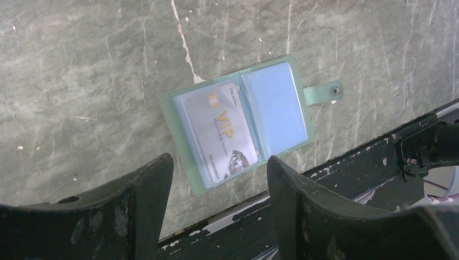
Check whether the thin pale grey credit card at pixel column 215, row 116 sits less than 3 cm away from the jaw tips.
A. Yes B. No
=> B
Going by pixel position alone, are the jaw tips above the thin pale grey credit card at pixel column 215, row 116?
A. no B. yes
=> A
